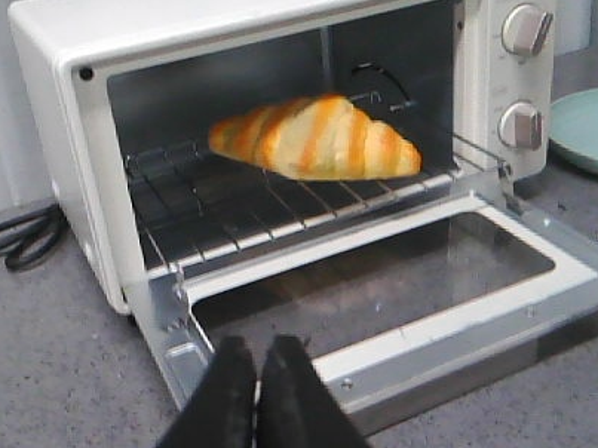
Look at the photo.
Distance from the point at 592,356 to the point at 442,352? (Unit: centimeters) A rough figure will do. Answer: 10 cm
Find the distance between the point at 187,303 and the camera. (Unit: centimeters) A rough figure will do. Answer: 45 cm
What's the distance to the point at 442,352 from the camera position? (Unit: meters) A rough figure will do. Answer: 0.41 m
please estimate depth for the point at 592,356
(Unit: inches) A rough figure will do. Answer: 18 in
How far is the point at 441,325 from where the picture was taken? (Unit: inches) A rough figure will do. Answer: 17 in
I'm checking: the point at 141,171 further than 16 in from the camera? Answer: yes
